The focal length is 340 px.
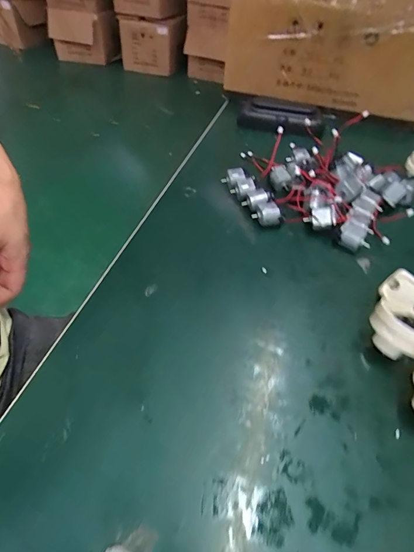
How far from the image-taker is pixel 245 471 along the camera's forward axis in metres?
0.171

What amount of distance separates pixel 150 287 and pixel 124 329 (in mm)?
38

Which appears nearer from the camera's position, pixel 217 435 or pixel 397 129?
pixel 217 435

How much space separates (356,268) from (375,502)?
0.548 ft

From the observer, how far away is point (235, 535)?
0.153 m

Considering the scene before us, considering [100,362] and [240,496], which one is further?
[100,362]

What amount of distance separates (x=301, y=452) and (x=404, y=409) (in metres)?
0.072

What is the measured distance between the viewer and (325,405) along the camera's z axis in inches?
7.68

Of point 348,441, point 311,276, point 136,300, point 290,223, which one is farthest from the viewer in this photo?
point 290,223

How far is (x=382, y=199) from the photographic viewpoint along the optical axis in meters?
0.319

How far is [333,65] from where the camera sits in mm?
424

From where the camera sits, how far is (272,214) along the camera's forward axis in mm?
293

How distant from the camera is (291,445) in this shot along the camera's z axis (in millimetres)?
178

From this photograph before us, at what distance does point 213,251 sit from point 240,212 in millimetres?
61

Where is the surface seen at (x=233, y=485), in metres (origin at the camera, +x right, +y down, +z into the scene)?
(0.013, 0.104, 0.166)

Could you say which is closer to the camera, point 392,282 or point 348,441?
point 348,441

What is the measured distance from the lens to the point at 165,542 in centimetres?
15.0

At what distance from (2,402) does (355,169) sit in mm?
429

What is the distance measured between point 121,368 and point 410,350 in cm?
17.2

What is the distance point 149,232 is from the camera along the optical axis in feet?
0.900

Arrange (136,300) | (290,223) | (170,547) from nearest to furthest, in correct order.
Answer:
(170,547) → (136,300) → (290,223)

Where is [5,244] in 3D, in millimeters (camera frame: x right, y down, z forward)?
(-218, -35, 363)

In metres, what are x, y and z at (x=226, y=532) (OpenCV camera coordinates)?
(0.009, 0.118, 0.154)
